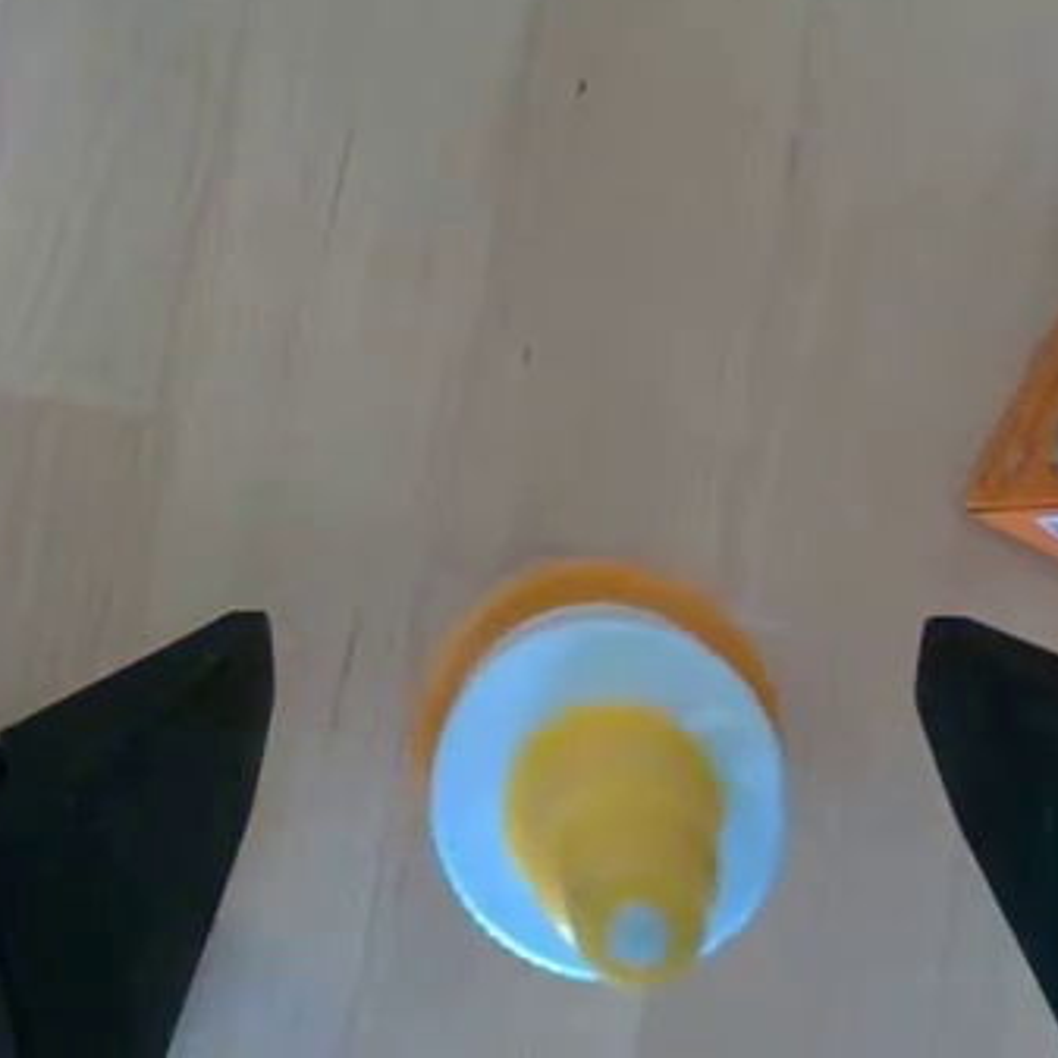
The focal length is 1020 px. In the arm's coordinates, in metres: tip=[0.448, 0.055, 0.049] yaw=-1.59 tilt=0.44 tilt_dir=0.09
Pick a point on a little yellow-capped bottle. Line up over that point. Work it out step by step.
Little yellow-capped bottle: at (607, 773)
Spot straight below the gripper: (608, 659)
Gap right in the image ≈ -0.002 m
Gap up in the image ≈ -0.005 m
Image right, in the arm's axes = (cos(yaw), sin(yaw)) = (cos(-1.59), sin(-1.59)) = (-0.019, -1.000)
Image up, in the arm's axes = (-sin(yaw), cos(yaw)) = (1.000, -0.019)
Move = gap right × image right + gap up × image up = -0.002 × (-0.019, -1.000) + (-0.005) × (1.000, -0.019) = (-0.005, 0.002) m
New position = tip + move = (0.448, 0.055) + (-0.005, 0.002) = (0.443, 0.057) m
Distance to move = √((-0.005)² + 0.002²) = 0.005 m
Lined up before the move (within 0.02 m)? 0.005 < 0.02, so yes
